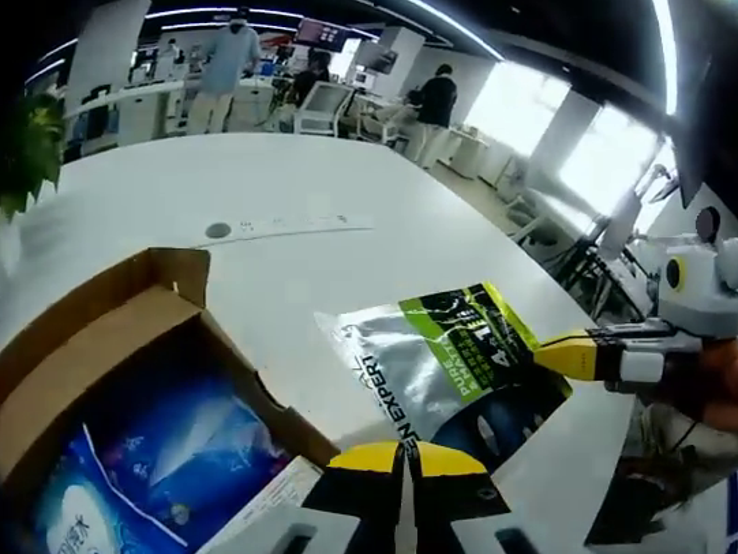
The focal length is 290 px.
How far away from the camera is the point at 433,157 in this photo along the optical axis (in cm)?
337.5

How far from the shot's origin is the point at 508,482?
209mm

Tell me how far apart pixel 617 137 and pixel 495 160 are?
6.505 ft

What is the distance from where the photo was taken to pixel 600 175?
285.9 cm

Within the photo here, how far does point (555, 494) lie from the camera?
198 mm

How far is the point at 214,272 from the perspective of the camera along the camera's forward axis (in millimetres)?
323

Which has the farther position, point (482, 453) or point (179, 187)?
point (179, 187)

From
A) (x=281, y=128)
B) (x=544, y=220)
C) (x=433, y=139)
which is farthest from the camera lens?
(x=433, y=139)

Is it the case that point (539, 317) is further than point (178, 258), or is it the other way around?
point (539, 317)

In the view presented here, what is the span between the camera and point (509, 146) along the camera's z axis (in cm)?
371.1

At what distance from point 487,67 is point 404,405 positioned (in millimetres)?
5296

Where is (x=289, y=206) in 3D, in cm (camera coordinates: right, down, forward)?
(-14.2, -12.5, 48.8)

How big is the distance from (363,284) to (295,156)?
0.499 m

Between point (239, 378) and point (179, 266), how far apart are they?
11.3 cm

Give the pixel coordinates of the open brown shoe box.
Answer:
(89, 343)

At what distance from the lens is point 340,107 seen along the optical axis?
7.458 feet

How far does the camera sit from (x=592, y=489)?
7.99 inches

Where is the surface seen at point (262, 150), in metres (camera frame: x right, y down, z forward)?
(-0.291, -0.338, 0.680)
